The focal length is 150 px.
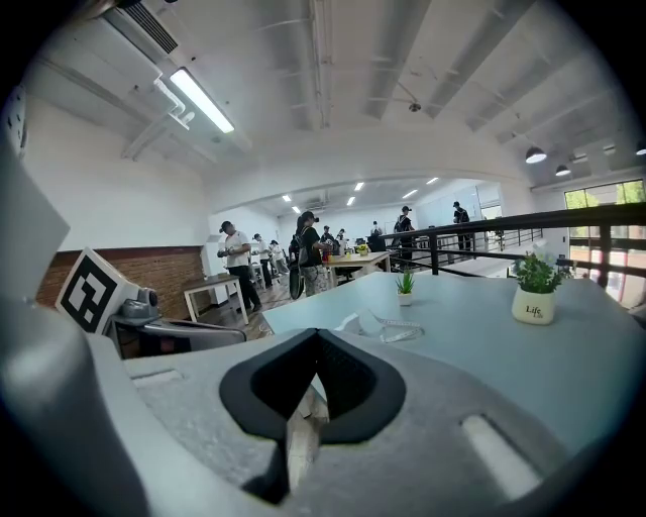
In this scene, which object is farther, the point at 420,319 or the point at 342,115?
the point at 342,115

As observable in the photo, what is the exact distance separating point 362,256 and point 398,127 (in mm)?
3095

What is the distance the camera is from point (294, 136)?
2722 mm

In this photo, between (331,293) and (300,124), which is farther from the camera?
(300,124)

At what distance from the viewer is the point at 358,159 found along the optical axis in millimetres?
2703

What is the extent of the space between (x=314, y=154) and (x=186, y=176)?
8.961 ft

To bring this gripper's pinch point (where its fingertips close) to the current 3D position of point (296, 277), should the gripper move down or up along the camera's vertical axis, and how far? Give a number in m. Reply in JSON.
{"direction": "down", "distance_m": 0.277}

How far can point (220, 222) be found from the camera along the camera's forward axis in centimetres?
336.8

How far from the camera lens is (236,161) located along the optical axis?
282.3 centimetres

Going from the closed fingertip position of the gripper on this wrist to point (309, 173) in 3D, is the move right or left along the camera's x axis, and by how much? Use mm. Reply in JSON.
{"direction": "left", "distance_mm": 188}

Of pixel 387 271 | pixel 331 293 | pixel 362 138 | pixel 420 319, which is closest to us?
pixel 420 319

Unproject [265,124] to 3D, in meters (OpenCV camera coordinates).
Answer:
(-1.010, -2.459, 2.284)

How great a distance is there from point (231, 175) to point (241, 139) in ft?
2.758

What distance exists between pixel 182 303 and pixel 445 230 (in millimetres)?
3955

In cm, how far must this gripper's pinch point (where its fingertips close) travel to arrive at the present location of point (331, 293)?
68.7

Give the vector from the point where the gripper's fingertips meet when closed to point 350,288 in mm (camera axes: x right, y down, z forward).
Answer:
(177, 130, 697)

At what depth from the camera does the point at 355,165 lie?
2719 millimetres

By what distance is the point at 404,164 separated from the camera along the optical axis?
8.734ft

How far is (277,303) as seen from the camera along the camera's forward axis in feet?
9.514

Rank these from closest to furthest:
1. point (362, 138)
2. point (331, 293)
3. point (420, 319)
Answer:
1. point (420, 319)
2. point (331, 293)
3. point (362, 138)

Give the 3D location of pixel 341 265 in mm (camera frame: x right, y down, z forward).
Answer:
(297, 141, 2009)

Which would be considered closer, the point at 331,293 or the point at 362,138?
the point at 331,293

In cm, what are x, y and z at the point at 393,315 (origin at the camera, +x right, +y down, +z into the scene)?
(23.5, 19.5, 43.9)

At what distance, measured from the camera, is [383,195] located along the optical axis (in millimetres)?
5043

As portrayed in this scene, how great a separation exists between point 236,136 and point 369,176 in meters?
2.629

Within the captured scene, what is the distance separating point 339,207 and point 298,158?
9.342ft

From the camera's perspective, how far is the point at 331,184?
2.803 m
